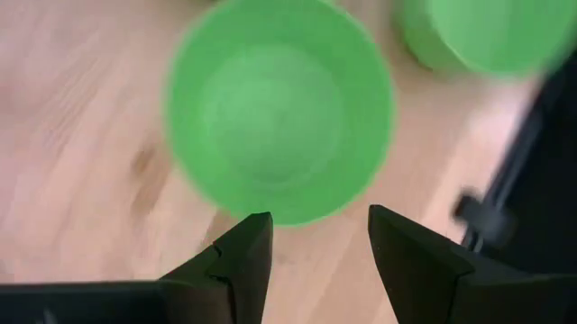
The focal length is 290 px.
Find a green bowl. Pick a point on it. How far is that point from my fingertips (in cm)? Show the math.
Where the fingertips would meet: at (317, 215), depth ≈ 11.0 cm
Green bowl: at (279, 116), depth ≈ 19.3 cm
Forward = object depth − fingertip depth = 19.3 − 11.0 = 8.3 cm
Right of the fingertips ≈ -1.7 cm
Down from the fingertips ≈ -5.1 cm
Straight-line distance = √(forward² + right² + down²) = √(8.3² + (-1.7)² + (-5.1)²) = 9.9 cm
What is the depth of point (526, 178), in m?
0.26
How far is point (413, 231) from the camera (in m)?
0.08
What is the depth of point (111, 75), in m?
0.17
